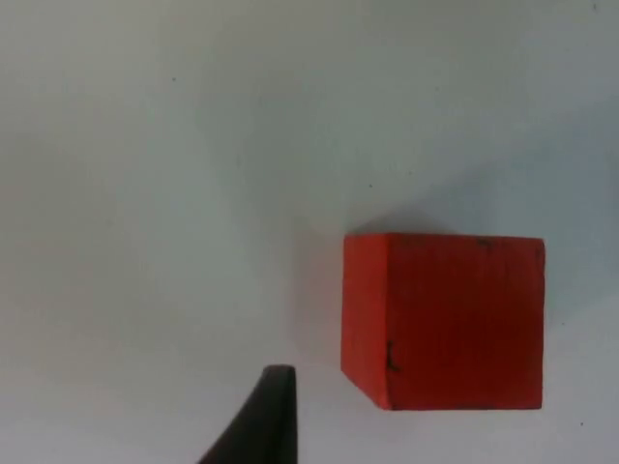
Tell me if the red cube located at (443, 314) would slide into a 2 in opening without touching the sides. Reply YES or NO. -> NO.
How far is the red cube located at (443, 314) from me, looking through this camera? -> Approximately 0.166 m.
